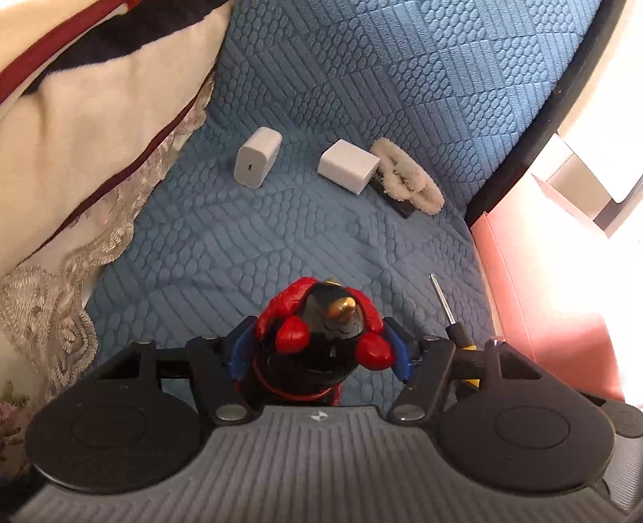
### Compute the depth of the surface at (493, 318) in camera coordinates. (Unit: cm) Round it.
That's 30 cm.

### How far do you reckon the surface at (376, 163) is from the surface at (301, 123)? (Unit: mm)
Approximately 101 mm.

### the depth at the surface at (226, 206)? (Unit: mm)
252 mm from the camera.

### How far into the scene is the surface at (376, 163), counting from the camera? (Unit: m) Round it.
Close to 0.32 m.

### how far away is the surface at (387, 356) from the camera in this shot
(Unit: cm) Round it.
About 11 cm.

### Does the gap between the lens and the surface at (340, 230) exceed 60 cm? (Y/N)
N

